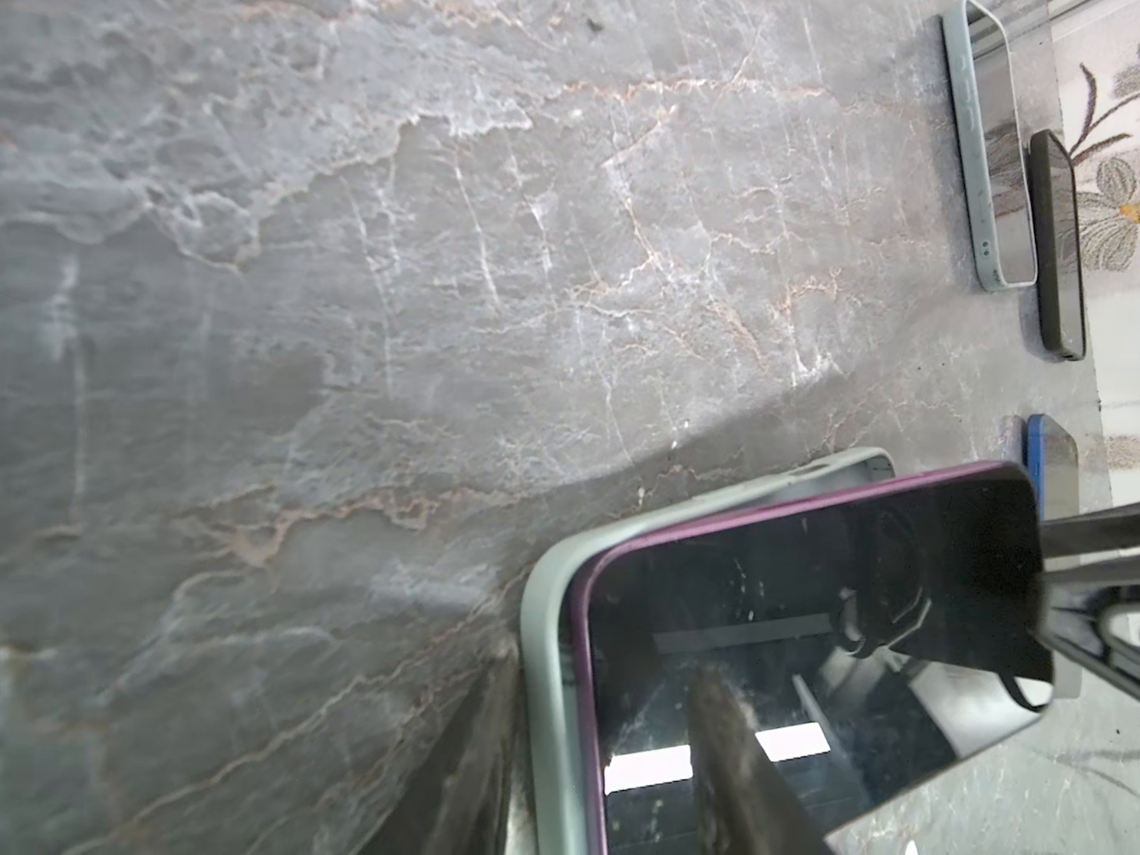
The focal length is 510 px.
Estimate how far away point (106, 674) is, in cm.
6.7
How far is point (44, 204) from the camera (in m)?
0.07
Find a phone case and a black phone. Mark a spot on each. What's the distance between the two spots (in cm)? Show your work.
Phone case: at (858, 466), depth ≈ 17.4 cm
Black phone: at (1052, 175), depth ≈ 35.8 cm
Gap in the image plane ≈ 28.2 cm
Depth gap = 35.8 - 17.4 = 18.4 cm
Straight-line distance = sqrt(gap in the image plane^2 + depth gap^2) = sqrt(28.2^2 + 18.4^2) = 33.7 cm
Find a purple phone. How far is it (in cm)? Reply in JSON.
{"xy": [853, 600], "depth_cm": 12.2}
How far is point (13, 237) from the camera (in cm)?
6.5
